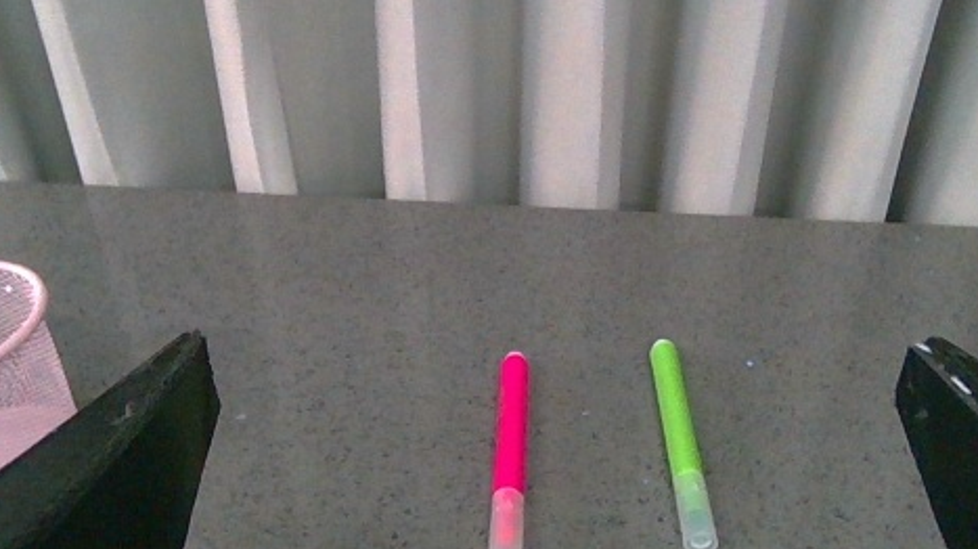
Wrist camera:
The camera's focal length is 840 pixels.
remaining gripper advance to the pink pen	24.8 cm
fingertips to the green marker along approach axis	22.7 cm
the green marker left/right of gripper	right
Wrist-cam up/down from the tool axis toward the green marker	down
